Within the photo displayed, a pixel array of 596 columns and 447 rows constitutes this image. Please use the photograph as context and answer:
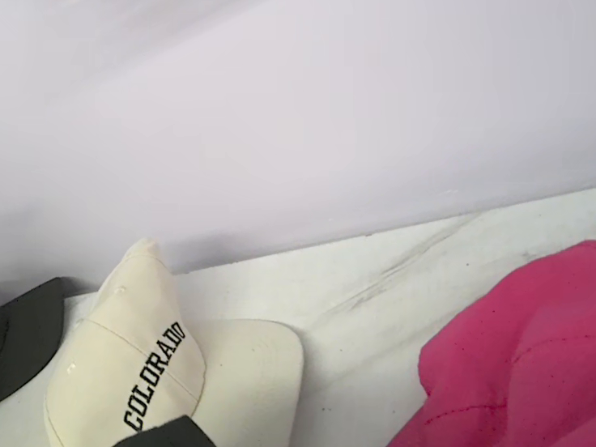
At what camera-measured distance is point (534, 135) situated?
45.6cm

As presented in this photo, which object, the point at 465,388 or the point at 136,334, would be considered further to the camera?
the point at 136,334

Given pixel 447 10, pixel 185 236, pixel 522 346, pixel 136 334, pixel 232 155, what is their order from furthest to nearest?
pixel 185 236 > pixel 232 155 > pixel 447 10 > pixel 136 334 > pixel 522 346

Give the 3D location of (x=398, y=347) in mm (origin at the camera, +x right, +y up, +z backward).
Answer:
(59, -77, -398)

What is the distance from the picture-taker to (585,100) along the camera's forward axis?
1.439 ft

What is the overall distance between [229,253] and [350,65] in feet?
0.686

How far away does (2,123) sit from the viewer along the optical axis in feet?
1.627

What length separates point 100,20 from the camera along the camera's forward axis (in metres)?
0.426

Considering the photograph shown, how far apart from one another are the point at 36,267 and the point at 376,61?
1.461ft

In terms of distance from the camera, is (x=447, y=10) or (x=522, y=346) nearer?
(x=522, y=346)

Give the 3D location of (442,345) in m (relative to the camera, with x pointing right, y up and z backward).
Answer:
(0.077, -0.067, -0.360)

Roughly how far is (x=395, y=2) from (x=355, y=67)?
4.8 cm

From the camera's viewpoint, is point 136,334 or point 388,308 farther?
point 388,308

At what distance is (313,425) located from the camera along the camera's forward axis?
37.2 centimetres

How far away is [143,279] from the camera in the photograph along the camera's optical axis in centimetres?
41.0

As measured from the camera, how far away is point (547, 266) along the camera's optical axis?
13.77 inches

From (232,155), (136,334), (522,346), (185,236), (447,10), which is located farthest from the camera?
(185,236)

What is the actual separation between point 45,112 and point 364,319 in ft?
1.084

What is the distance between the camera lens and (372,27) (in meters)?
0.418

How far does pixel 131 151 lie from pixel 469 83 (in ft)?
0.888

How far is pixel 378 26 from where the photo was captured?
417 millimetres

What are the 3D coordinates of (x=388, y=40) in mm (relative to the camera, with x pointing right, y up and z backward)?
(54, 116, -423)

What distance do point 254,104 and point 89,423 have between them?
0.874 ft
